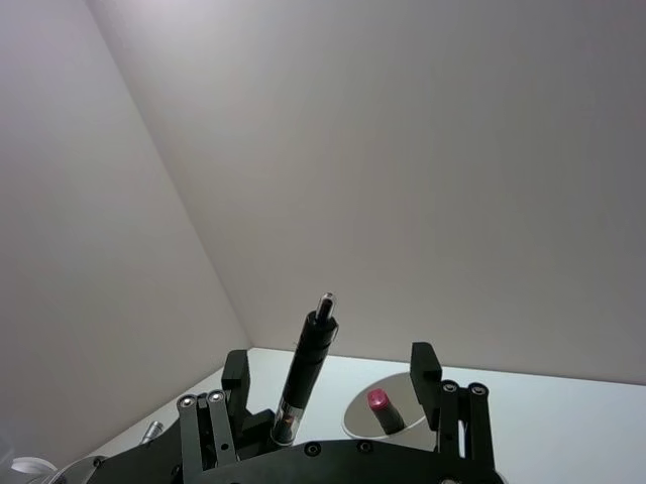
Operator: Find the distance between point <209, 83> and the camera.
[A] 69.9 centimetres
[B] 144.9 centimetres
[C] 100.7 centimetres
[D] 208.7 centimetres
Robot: [A] 69.9 centimetres
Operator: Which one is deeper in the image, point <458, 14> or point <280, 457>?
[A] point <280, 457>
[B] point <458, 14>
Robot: [B] point <458, 14>
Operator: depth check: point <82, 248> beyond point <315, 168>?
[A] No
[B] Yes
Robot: [B] Yes
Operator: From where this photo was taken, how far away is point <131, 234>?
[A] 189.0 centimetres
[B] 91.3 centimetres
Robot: [B] 91.3 centimetres
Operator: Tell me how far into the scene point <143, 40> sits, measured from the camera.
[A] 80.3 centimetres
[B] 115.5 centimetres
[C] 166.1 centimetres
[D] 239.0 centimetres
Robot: [A] 80.3 centimetres
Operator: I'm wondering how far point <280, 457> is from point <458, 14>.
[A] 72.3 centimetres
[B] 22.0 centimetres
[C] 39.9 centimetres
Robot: [C] 39.9 centimetres
